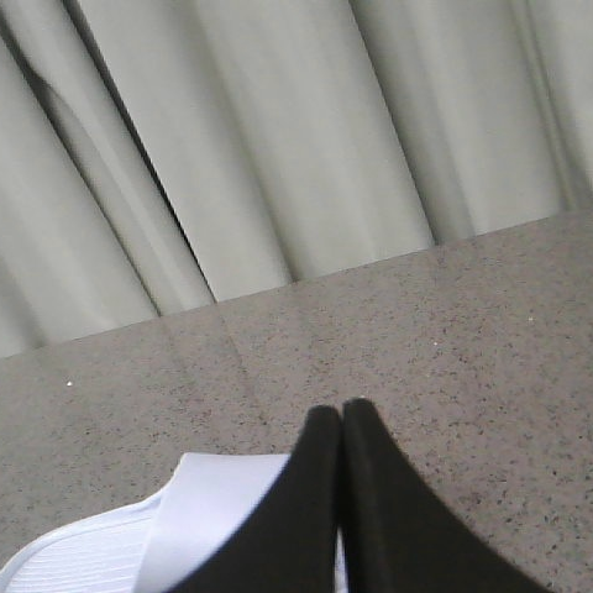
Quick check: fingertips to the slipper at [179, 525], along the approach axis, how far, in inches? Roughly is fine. 5
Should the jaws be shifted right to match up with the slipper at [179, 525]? no
